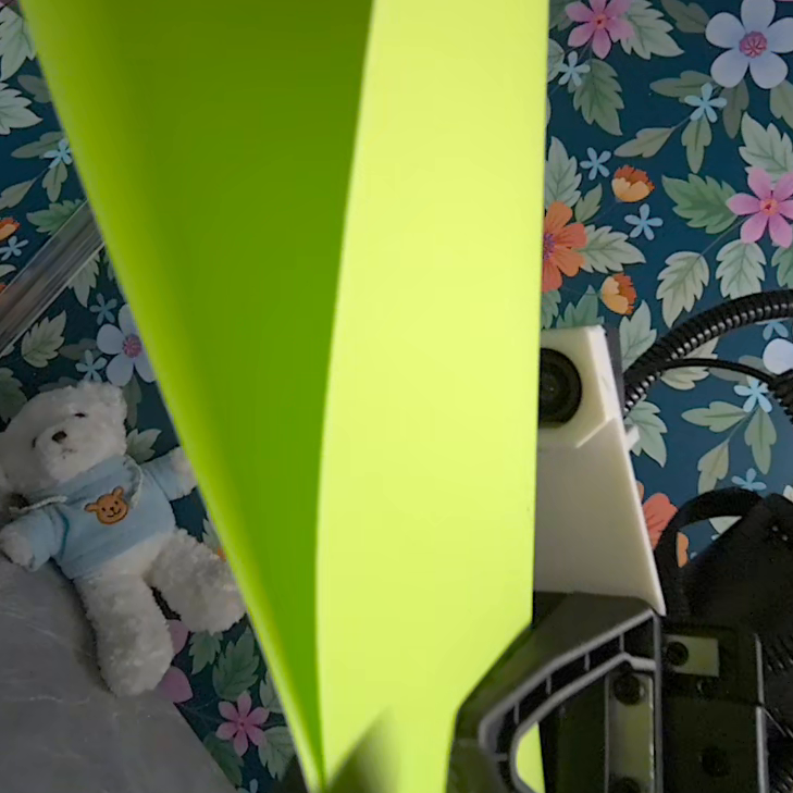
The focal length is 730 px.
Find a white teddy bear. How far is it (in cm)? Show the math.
Pixel: (98, 515)
Edge pixels: (20, 411), (192, 627)
Span in the image = √((192 - 20)² + (627 - 411)²) = 276 px
True span ≈ 27.9 cm
Depth = focal length × true span / span in the image = 730 × 27.9 / 276 = 73.8 cm
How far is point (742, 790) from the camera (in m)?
0.168
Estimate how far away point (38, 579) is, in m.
0.725
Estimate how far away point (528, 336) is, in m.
0.104
